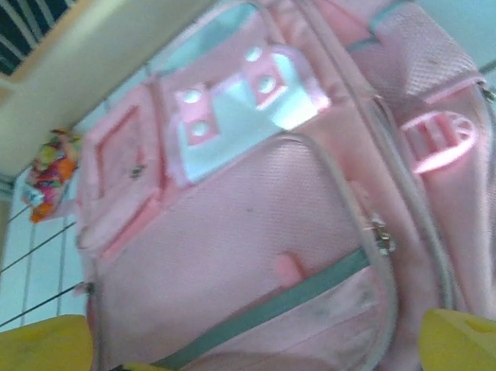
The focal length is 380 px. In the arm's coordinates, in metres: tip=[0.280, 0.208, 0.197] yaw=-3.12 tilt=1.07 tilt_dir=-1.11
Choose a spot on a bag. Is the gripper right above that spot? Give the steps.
Bag: at (304, 187)
Going straight down, the gripper lands at: (400, 351)
Offset right in the picture ≈ -0.030 m
Offset up in the picture ≈ 0.086 m
Picture right, in the arm's axes = (cos(yaw), sin(yaw)) = (cos(-3.12), sin(-3.12)) = (-1.000, -0.022)
Picture up, in the arm's axes = (-sin(yaw), cos(yaw)) = (0.022, -1.000)
Move = offset right × picture right + offset up × picture up = -0.030 × (-1.000, -0.022) + 0.086 × (0.022, -1.000) = (0.032, -0.085) m
Target = tip + move = (0.280, 0.208) + (0.032, -0.085) = (0.312, 0.123) m
Distance to move = √(0.032² + (-0.085)²) = 0.091 m
Lined up (within 0.02 m)? 0.091 ≥ 0.02, so no
